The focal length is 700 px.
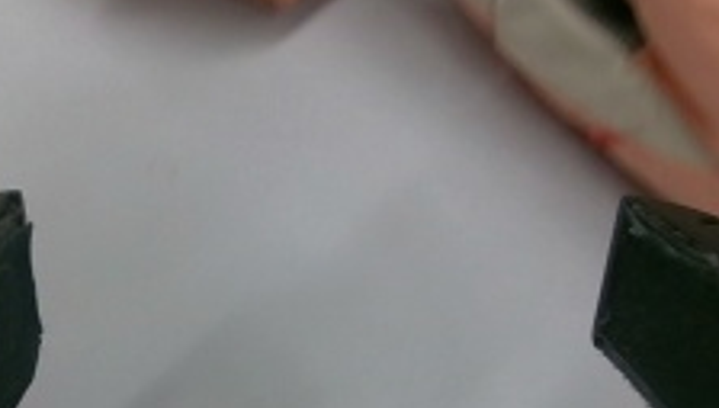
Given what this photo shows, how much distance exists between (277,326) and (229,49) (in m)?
0.080

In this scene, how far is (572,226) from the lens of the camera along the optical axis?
0.591ft

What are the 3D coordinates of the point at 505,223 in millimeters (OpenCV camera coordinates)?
(35, 5, 177)

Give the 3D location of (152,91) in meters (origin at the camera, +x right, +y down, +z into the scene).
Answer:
(-0.054, -0.029, 0.177)

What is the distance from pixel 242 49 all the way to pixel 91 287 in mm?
78

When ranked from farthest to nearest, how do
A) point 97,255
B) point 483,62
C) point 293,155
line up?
1. point 483,62
2. point 293,155
3. point 97,255

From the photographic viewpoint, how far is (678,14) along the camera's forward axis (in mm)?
159

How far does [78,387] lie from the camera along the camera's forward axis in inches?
5.42

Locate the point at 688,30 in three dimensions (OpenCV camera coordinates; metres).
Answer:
(0.069, -0.036, 0.159)

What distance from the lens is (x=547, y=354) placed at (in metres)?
0.162

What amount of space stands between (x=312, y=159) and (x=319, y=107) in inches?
0.64

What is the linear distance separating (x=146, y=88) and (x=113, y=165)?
25 mm

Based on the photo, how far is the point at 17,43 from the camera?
17.8 cm

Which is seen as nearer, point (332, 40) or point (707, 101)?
point (707, 101)

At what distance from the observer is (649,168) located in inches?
7.06

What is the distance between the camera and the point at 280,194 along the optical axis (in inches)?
6.66

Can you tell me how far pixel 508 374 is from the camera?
15.7cm

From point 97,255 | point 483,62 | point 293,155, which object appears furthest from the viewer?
point 483,62

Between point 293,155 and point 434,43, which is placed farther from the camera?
point 434,43

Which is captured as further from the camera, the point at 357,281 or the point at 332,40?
the point at 332,40

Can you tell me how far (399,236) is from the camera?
170 millimetres

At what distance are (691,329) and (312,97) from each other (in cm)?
11.8

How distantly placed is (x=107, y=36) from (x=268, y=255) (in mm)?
77
